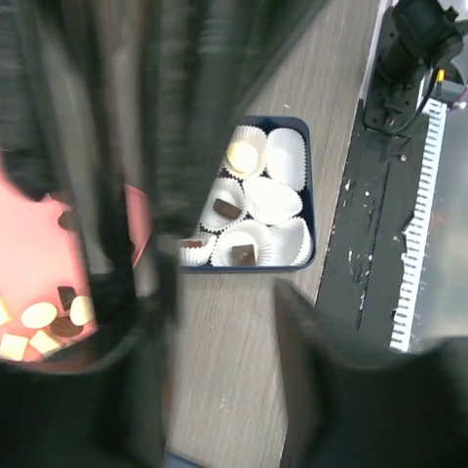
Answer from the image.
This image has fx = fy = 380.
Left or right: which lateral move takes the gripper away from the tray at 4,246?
right
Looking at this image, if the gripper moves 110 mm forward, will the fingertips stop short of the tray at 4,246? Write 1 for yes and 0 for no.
1
